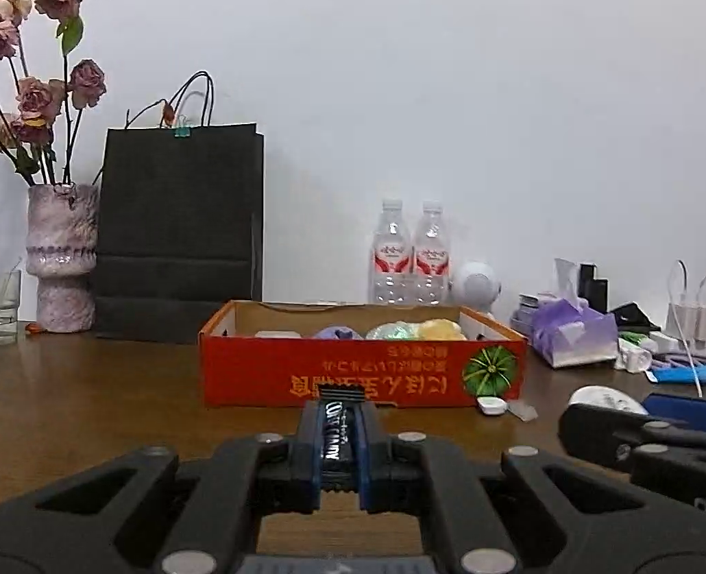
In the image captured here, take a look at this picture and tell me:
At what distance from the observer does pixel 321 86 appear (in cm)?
82.1

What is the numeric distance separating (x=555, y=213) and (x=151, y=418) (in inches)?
29.36

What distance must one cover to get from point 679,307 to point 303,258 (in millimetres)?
637

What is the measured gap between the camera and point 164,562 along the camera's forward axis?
2.28 inches

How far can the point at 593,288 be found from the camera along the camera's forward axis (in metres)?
0.816

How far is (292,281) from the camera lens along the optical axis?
858mm

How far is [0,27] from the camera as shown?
0.529 m

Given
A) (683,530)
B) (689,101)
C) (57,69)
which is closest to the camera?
(683,530)

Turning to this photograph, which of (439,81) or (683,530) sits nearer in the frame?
(683,530)

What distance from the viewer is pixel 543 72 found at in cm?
83.7

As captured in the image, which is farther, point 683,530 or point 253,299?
point 253,299

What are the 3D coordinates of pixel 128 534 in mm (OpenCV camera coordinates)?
(-34, 37, 65)

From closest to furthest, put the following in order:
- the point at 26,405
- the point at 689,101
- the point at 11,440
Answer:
1. the point at 11,440
2. the point at 26,405
3. the point at 689,101

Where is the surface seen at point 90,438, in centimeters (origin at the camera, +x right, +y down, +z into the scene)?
(-21.7, 12.6, 37.2)

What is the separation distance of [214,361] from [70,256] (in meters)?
0.413

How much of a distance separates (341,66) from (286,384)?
1.902 ft

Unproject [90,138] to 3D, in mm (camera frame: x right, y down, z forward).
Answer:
(-470, -268, 807)

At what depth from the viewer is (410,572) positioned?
0.190 feet

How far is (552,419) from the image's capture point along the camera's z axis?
18.39 inches

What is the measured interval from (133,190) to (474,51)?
624 millimetres

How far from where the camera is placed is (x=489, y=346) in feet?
1.630

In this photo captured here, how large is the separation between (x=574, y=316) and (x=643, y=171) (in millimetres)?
433

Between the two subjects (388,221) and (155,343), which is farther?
(388,221)
